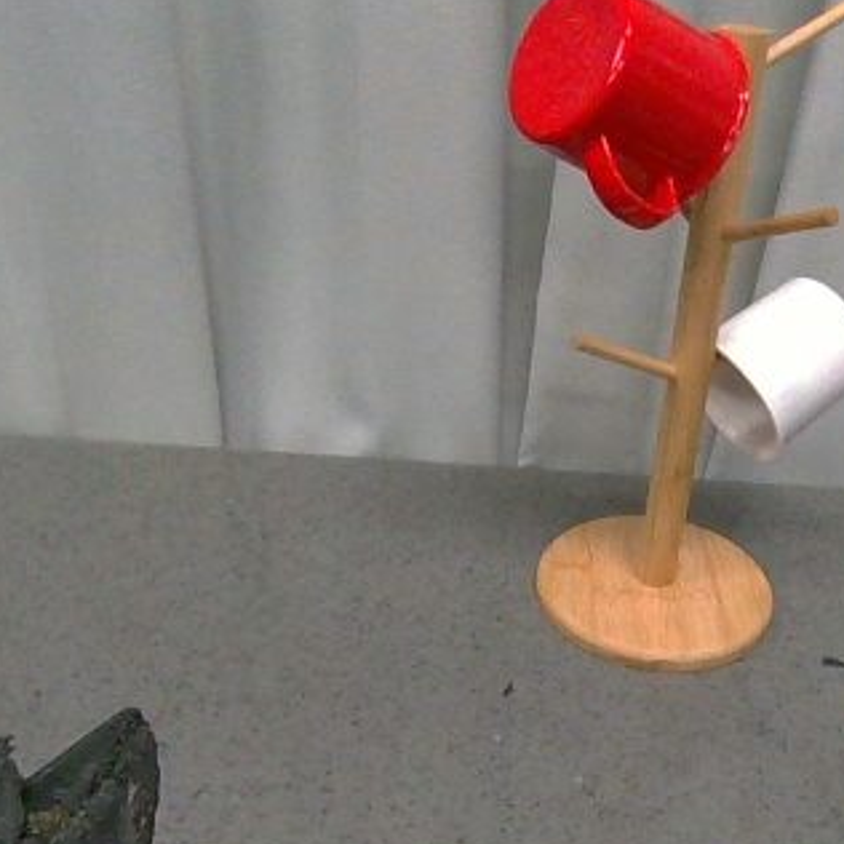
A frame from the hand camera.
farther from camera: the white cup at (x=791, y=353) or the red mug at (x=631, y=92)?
white cup
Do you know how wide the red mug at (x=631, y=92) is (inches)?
2.6
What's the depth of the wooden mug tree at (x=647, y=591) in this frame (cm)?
58.3
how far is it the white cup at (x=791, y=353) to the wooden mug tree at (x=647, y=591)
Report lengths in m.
0.149
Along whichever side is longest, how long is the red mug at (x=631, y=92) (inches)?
3.7
